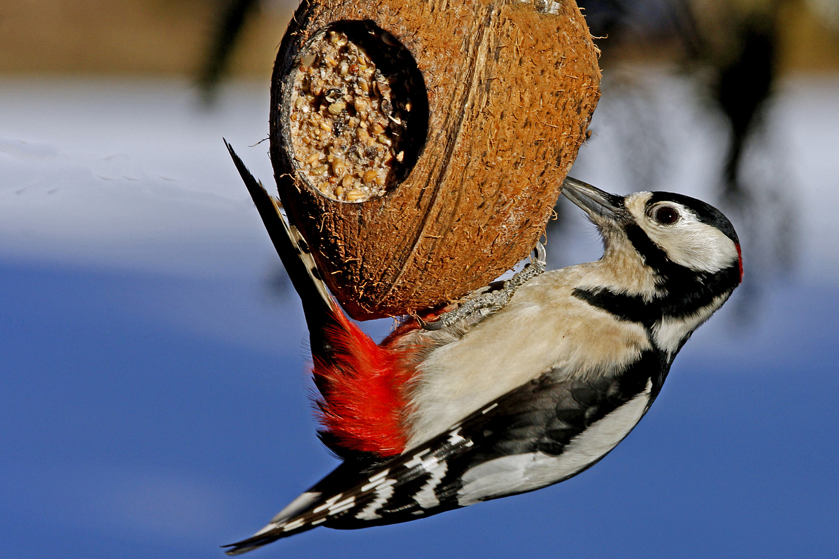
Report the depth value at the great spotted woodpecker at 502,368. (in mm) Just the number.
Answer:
255
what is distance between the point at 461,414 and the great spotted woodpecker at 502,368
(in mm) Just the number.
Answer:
18
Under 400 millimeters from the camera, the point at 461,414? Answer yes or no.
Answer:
yes
